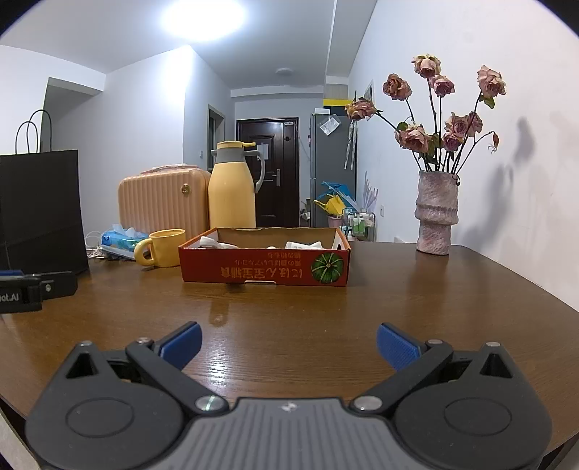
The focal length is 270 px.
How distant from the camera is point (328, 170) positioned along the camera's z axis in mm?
3131

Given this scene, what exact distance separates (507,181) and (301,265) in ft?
2.17

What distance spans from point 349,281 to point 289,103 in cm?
485.0

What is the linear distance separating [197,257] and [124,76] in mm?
3666

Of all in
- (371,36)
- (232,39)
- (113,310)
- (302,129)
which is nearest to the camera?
(113,310)

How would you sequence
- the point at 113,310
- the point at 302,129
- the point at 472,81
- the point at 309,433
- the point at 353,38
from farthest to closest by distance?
the point at 302,129, the point at 353,38, the point at 472,81, the point at 113,310, the point at 309,433

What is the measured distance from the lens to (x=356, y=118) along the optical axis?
0.58 m

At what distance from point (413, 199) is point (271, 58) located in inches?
121.78

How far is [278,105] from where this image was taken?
14.409 ft

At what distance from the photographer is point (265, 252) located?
48.2 cm

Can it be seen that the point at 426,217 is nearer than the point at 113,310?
No

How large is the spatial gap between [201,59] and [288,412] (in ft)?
13.19

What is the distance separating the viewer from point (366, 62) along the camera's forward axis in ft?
6.88

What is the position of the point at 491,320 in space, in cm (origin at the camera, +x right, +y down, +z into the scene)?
(32.2, 9.6, 33.5)

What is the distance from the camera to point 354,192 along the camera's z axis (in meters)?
3.18

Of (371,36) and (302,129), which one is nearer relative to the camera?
(371,36)

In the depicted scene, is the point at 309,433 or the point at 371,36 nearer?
the point at 309,433

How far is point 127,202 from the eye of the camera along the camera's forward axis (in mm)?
724

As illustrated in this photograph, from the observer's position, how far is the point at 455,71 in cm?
71.0

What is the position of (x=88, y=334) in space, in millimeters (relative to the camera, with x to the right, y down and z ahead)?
(-298, 109, 305)

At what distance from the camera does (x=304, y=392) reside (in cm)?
23.7

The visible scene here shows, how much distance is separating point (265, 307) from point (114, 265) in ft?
1.59

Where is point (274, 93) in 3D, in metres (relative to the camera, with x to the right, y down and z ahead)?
(-0.288, -3.035, 4.183)
